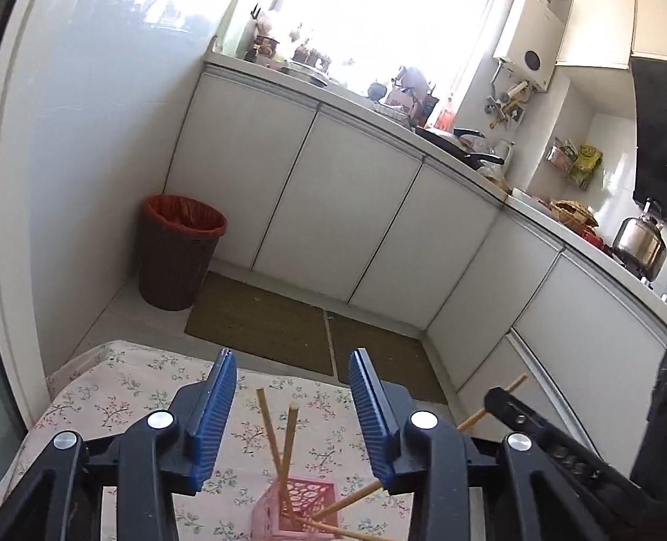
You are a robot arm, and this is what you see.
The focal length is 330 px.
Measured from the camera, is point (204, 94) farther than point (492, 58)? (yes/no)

No

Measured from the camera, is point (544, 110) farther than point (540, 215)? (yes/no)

Yes

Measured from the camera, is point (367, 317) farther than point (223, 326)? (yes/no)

Yes

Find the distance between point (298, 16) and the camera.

130 cm

